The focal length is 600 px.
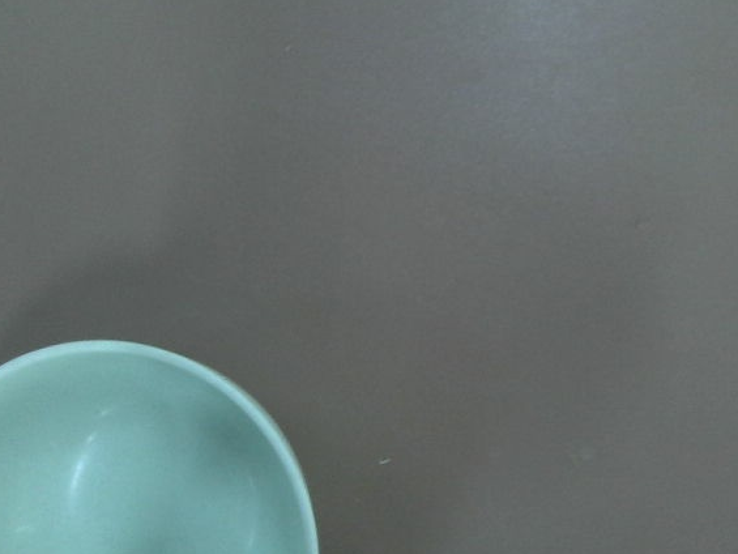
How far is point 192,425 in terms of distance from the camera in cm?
23.1

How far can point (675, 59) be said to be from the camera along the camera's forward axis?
239 mm

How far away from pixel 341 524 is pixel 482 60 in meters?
0.194

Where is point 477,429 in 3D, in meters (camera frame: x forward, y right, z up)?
(0.239, 0.043, -0.060)

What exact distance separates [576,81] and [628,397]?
12.8 centimetres

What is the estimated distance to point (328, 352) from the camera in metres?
0.243

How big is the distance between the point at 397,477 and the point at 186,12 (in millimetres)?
209

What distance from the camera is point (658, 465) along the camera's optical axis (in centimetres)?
23.4

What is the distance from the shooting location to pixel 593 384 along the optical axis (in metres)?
0.237

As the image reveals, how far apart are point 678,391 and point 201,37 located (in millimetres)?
240

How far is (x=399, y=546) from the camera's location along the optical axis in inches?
9.38

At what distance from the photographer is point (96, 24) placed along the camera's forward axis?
25.4 centimetres

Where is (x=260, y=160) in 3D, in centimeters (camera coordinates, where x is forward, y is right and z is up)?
(24.8, -4.4, 4.8)

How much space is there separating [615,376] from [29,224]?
0.246m

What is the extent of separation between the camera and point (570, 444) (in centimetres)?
23.6

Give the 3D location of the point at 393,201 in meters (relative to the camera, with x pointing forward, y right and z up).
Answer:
(0.244, 0.010, 0.030)

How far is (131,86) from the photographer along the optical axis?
9.92 inches

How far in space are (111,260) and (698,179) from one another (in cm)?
23.9
